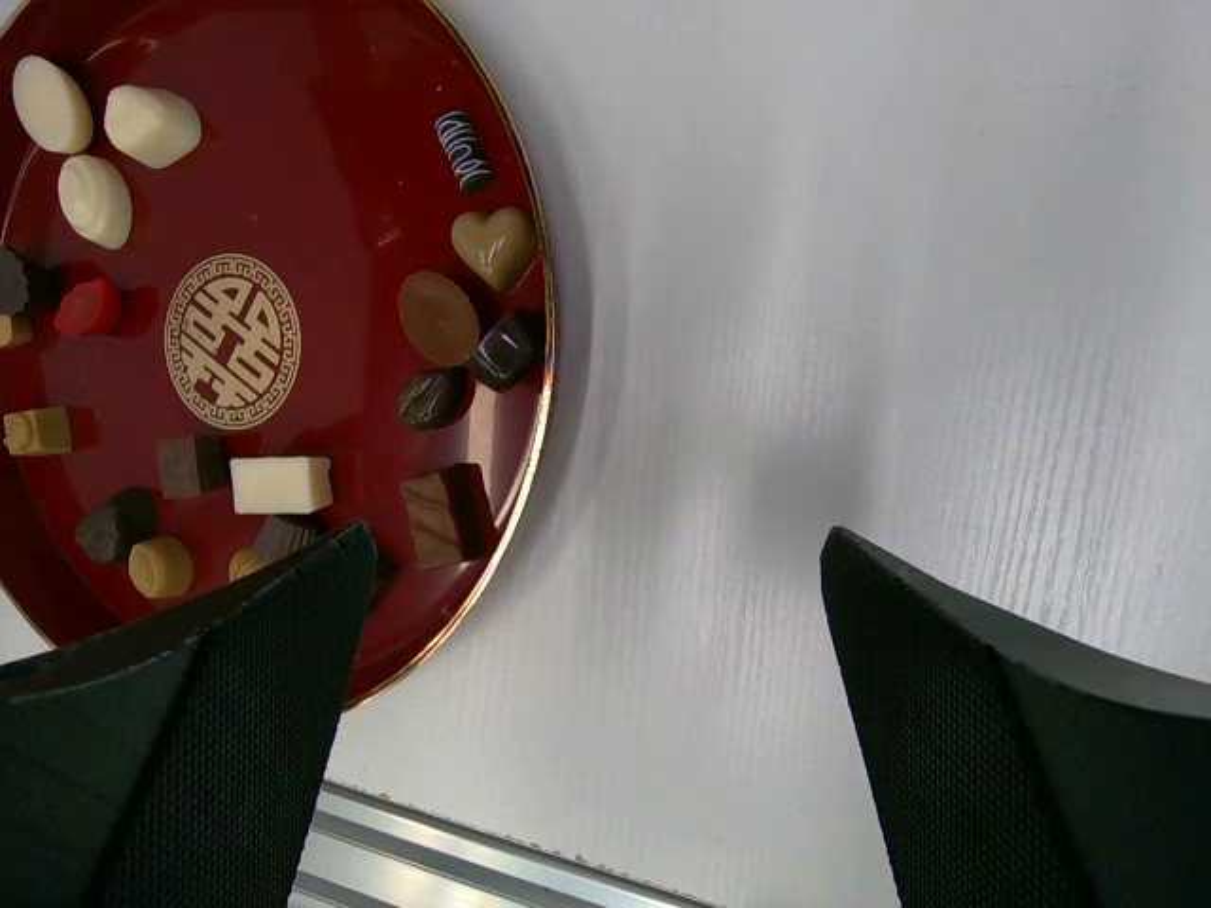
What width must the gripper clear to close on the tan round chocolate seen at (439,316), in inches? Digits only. 1.0
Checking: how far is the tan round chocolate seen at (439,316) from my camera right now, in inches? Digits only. 9.7
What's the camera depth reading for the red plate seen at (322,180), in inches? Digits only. 10.9
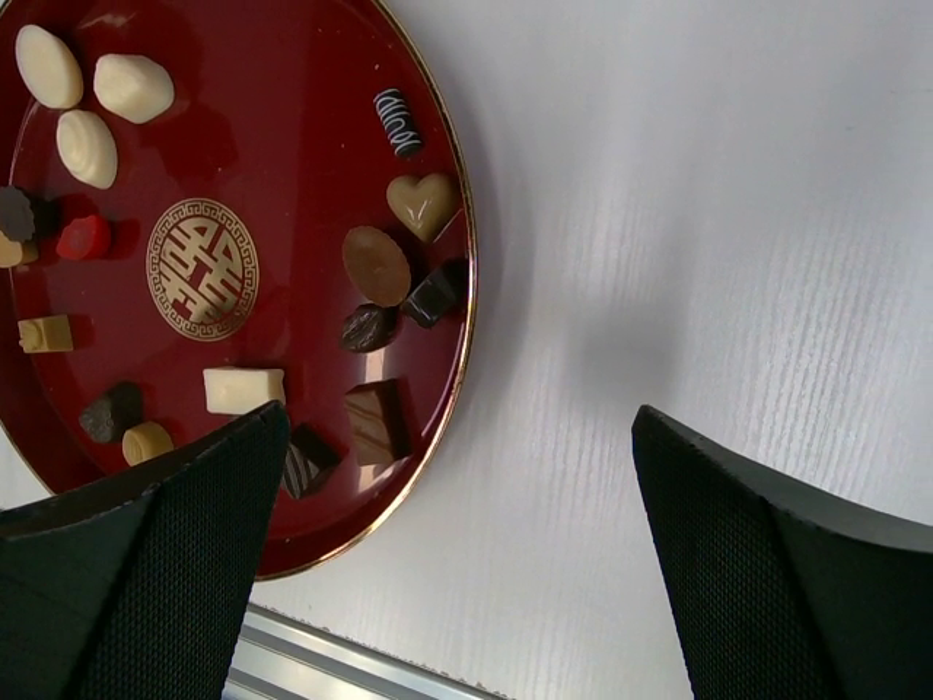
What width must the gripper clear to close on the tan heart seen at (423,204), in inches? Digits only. 1.0
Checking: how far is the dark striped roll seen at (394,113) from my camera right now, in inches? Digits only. 9.0
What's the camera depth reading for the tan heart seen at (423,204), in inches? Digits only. 8.9
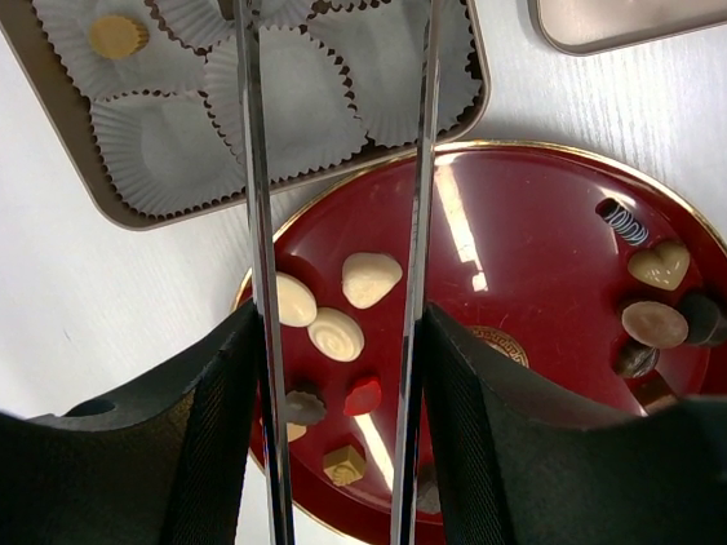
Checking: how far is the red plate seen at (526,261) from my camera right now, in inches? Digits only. 11.2
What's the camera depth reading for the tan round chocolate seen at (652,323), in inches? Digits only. 10.8
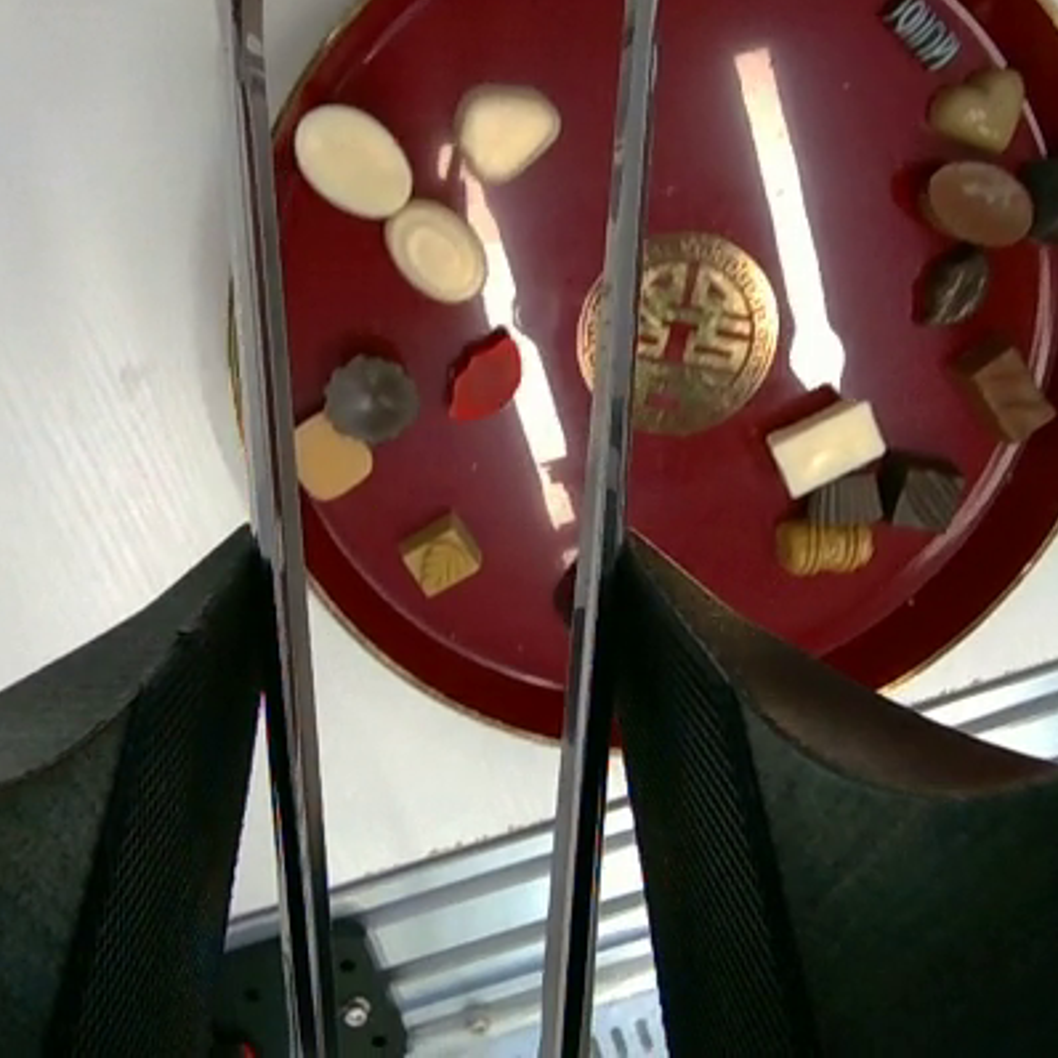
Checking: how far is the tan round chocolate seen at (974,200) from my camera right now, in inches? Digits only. 13.4
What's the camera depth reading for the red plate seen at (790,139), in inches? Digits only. 13.6
